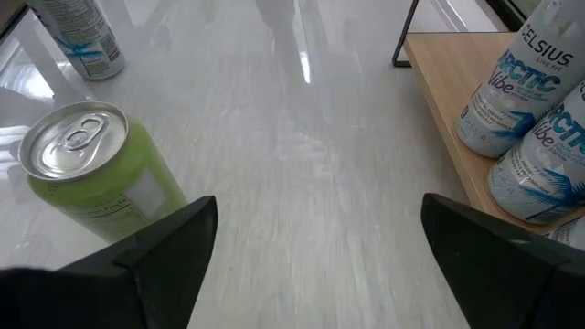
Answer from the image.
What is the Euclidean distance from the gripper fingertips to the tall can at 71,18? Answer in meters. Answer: 0.34 m
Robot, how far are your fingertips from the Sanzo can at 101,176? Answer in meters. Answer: 0.12 m
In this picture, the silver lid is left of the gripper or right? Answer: left
